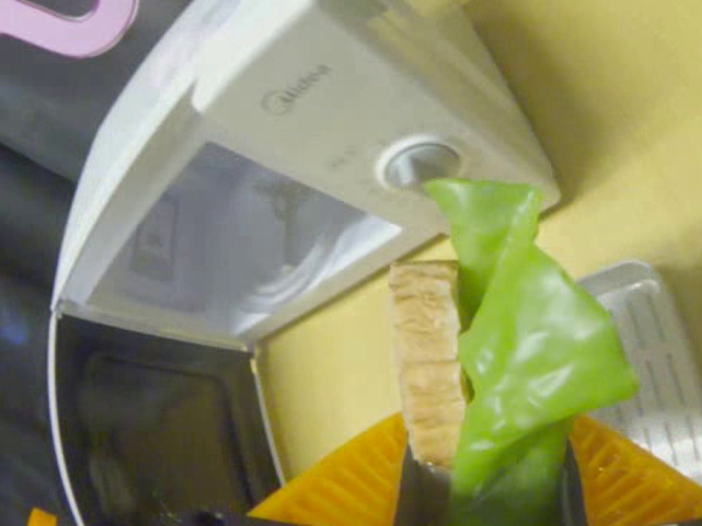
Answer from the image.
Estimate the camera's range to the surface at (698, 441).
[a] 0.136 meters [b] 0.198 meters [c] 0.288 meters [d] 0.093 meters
b
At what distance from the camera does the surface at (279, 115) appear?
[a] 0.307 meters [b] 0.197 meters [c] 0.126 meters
b
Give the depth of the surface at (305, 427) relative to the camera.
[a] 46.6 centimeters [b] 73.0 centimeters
a
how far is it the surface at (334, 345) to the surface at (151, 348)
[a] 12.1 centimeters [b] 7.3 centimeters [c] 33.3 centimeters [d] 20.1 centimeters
d
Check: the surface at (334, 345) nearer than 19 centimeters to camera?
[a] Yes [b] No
b
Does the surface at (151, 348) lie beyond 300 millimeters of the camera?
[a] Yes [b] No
a
